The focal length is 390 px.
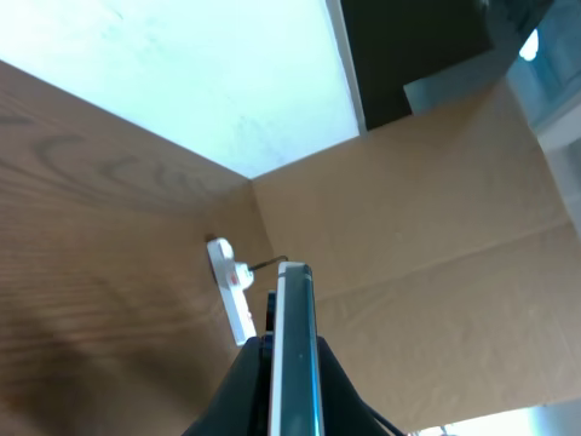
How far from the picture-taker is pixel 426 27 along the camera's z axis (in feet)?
2.785

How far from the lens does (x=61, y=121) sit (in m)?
0.491

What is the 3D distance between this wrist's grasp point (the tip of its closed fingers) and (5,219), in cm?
38.3

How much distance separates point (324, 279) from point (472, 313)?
397mm

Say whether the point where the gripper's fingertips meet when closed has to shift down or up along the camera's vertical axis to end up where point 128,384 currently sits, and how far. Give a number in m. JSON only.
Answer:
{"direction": "down", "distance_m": 0.158}

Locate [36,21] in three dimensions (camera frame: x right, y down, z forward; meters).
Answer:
(-0.258, -0.200, 0.395)

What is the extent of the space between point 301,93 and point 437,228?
1.780ft

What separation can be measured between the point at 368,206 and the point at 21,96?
33.85 inches

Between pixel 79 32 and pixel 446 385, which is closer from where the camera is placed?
pixel 79 32

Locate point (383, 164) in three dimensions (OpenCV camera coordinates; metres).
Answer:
(0.261, -0.151, 1.109)

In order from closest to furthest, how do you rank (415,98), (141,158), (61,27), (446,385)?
(61,27), (141,158), (446,385), (415,98)

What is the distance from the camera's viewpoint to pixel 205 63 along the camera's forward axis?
567mm

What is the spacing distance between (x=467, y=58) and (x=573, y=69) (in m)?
2.480

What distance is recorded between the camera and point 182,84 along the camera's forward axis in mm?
595

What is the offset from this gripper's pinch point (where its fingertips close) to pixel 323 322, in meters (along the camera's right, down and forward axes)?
(0.096, 0.264, 1.026)

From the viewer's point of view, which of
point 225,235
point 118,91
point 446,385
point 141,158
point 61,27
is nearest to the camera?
point 61,27

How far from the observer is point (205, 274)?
0.726m

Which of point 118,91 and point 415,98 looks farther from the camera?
point 415,98

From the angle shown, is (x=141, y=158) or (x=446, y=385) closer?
(x=141, y=158)

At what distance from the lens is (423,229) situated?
1.066 meters

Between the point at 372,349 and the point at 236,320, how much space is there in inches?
19.36

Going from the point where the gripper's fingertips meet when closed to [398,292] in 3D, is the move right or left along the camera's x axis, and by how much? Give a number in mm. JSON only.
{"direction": "right", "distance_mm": 297}

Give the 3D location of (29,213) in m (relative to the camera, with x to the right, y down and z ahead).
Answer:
(-0.266, -0.004, 0.397)

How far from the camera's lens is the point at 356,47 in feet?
2.643

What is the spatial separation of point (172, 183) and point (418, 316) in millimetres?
728

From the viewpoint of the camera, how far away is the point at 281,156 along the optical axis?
43.76 inches

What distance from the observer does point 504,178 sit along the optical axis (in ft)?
3.325
